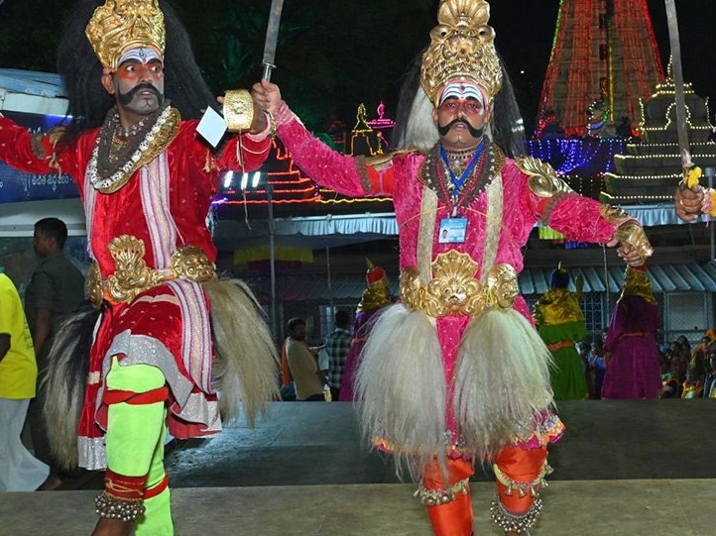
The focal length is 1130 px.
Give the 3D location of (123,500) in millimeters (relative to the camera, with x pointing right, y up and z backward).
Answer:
(-753, -749, -3781)

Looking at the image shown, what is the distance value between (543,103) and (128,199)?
2099 inches

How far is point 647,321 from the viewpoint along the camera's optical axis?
369 inches

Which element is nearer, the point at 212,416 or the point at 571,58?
the point at 212,416

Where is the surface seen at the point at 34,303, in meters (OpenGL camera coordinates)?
(-1.83, -0.20, -6.60)

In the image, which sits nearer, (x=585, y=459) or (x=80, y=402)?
(x=80, y=402)

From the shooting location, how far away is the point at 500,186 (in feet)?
13.3

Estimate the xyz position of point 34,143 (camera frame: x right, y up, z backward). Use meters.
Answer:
(-1.24, 0.48, -4.43)

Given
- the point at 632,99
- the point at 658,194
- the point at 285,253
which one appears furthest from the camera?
the point at 632,99

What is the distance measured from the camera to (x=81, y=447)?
4204mm

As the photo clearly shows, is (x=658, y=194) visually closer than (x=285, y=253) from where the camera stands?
No

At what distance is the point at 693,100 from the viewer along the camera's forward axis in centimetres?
3280

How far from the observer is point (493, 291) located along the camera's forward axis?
3.98m

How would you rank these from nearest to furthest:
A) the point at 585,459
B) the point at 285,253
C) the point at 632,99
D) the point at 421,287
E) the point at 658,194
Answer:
the point at 421,287
the point at 585,459
the point at 285,253
the point at 658,194
the point at 632,99

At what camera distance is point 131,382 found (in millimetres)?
3780

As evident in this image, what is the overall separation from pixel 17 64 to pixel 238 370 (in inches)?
685

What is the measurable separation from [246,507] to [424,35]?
17.6 metres

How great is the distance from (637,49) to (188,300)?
183 feet

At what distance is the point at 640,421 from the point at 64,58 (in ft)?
14.6

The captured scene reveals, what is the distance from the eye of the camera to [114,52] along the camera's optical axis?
417cm

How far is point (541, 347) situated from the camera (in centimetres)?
400

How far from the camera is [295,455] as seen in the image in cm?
701

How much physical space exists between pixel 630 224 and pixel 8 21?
57.6ft
